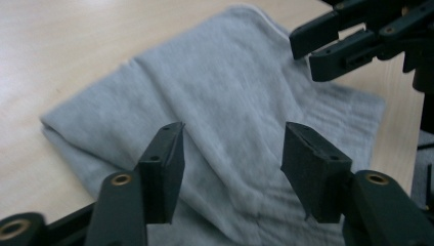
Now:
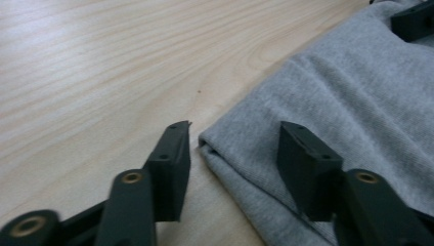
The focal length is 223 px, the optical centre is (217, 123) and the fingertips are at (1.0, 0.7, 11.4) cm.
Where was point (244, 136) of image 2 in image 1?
[82, 119]
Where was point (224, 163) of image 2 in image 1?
[60, 138]
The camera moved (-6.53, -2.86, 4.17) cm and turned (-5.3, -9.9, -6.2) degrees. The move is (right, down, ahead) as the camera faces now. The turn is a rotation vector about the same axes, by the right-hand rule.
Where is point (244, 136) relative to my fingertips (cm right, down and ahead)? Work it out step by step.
In image 1: (82, 119)
Lens distortion: small
Corrected for the turn = (82, 119) rotated by (5.3, 9.9, 6.2) degrees = (131, 88)
Parallax in x = 131 - 244 = -113 px
Pixels from centre = 131 - 217 = -86 px
Depth = (focal length * move right - pixels from centre * move ahead) / parallax = (223 * (-6.53) - (-86) * 4.17) / (-113) = (-1456.19 - (-358.62)) / (-113) = -1097.57 / (-113) = 9.7 cm
Right of the camera = (x - centre x) * depth / focal length = (244 - 217) * 9.7 / 223 = 1.2 cm
Down from the camera = (y - centre y) * depth / focal length = (136 - 123) * 9.7 / 223 = 0.6 cm
From the fingertips = (right, down, depth) - fingertips = (1.2, 0.6, 9.7) - (1.0, 0.7, 11.4) = (0.2, -0.1, -1.7) cm
Between the fingers? yes
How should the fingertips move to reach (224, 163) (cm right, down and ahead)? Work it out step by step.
In image 1: (60, 138)
Lens distortion: small
Corrected for the turn = (60, 138) rotated by (5.3, 9.9, 6.2) degrees = (112, 103)
Parallax in x = 112 - 224 = -112 px
Pixels from centre = 112 - 217 = -105 px
Depth = (focal length * move right - pixels from centre * move ahead) / parallax = (223 * (-6.53) - (-105) * 4.17) / (-112) = (-1456.19 - (-437.85)) / (-112) = -1018.34 / (-112) = 9.1 cm
Right of the camera = (x - centre x) * depth / focal length = (224 - 217) * 9.1 / 223 = 0.3 cm
Down from the camera = (y - centre y) * depth / focal length = (163 - 123) * 9.1 / 223 = 1.6 cm
From the fingertips = (right, down, depth) - fingertips = (0.3, 1.6, 9.1) - (1.0, 0.7, 11.4) = (-0.7, 0.9, -2.3) cm
Between the fingers? yes
